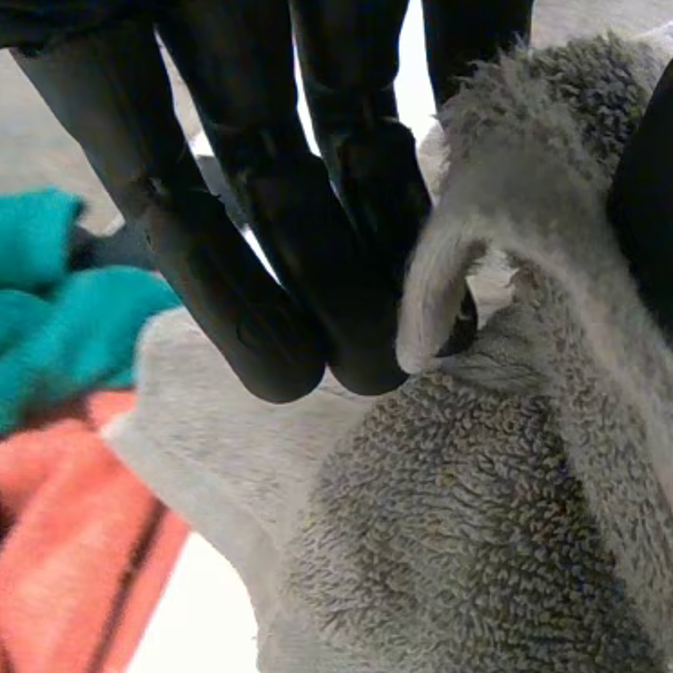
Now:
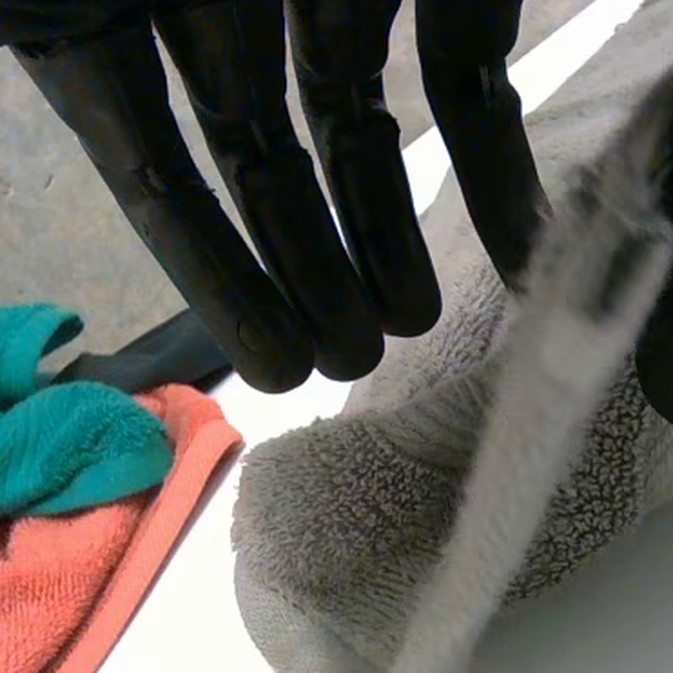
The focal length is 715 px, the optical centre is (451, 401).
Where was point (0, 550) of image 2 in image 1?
[85, 422]
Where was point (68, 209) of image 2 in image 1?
[17, 71]
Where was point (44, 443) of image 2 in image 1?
[100, 327]
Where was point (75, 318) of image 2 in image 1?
[79, 202]
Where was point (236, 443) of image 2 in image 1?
hidden
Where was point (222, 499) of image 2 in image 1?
hidden
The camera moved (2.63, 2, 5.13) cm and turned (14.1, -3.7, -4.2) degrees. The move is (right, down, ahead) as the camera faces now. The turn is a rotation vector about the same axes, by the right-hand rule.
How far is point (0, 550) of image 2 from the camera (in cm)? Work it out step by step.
In image 1: (85, 422)
Lens distortion: small
Corrected for the turn = (85, 422) rotated by (-14.1, 3.7, 4.2) degrees = (124, 574)
Disparity in x = 124 - 0 = 124 px
Pixels from centre = 124 - 451 = -327 px
Depth = (focal length * move right - pixels from centre * move ahead) / disparity = (715 * 2.63 - (-327) * 5.13) / 124 = (1880.45 - (-1677.51)) / 124 = 3557.96 / 124 = 28.7 cm
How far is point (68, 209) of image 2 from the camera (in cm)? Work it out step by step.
In image 1: (17, 71)
Lens distortion: small
Corrected for the turn = (17, 71) rotated by (-14.1, 3.7, 4.2) degrees = (125, 248)
Disparity in x = 125 - 68 = 57 px
Pixels from centre = 125 - 451 = -326 px
Depth = (focal length * move right - pixels from centre * move ahead) / disparity = (715 * 2.63 - (-326) * 5.13) / 57 = (1880.45 - (-1672.38)) / 57 = 3552.83 / 57 = 62.3 cm
